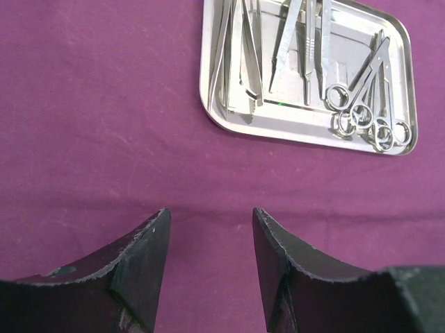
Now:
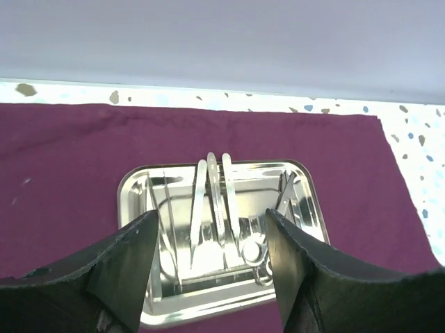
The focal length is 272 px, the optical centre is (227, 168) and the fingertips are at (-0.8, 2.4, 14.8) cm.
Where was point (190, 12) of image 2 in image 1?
out of view
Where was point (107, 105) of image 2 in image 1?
out of view
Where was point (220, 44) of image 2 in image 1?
out of view
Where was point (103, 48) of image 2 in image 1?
out of view
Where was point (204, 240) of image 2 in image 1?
[289, 67]
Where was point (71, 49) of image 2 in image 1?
out of view
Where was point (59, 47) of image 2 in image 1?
out of view
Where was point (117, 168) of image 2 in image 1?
out of view
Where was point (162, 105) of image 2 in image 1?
out of view
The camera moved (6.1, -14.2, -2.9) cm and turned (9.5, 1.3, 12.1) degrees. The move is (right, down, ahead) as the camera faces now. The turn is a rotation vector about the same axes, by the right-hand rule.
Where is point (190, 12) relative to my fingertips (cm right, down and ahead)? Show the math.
Match in image 1: out of view, so can't triangulate
Estimated depth ≈ 26.9 cm
Right of the camera ≈ -3.7 cm
Down from the camera ≈ -15.7 cm
Offset = (right, down, depth) - fingertips = (-3.7, -15.7, 26.9) - (-0.8, 2.4, 14.8) = (-2.9, -18.1, 12.1) cm
Would closing now pinch that exact spot? no
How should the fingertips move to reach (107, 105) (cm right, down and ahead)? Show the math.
Match in image 1: out of view, so can't triangulate
Estimated depth ≈ 32.1 cm
Right of the camera ≈ -14.3 cm
Down from the camera ≈ -7.5 cm
Offset = (right, down, depth) - fingertips = (-14.3, -7.5, 32.1) - (-0.8, 2.4, 14.8) = (-13.5, -9.9, 17.3) cm
Would closing now pinch that exact spot? no
